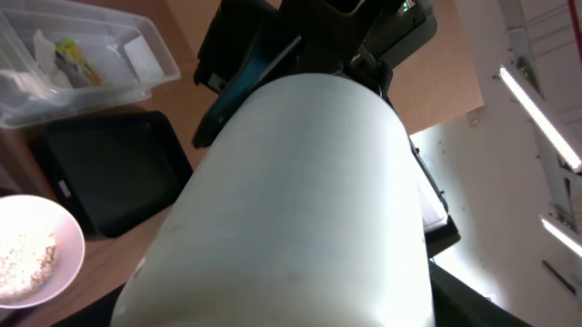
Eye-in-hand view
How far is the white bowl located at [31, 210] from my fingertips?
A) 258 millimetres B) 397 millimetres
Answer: B)
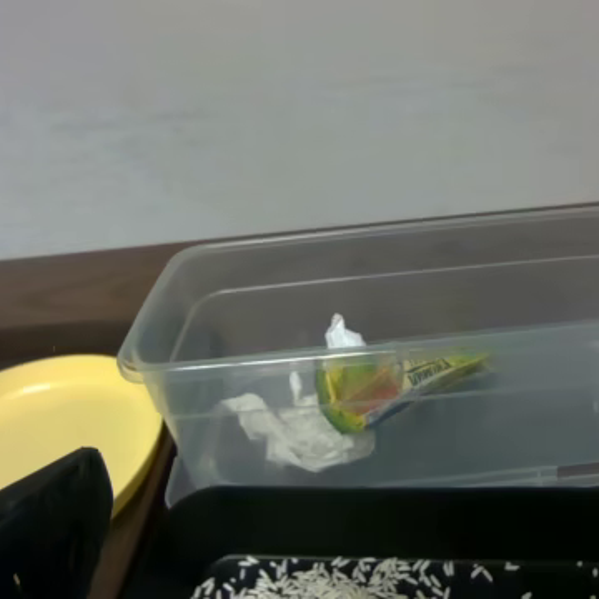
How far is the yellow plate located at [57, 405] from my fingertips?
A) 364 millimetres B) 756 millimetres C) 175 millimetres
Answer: A)
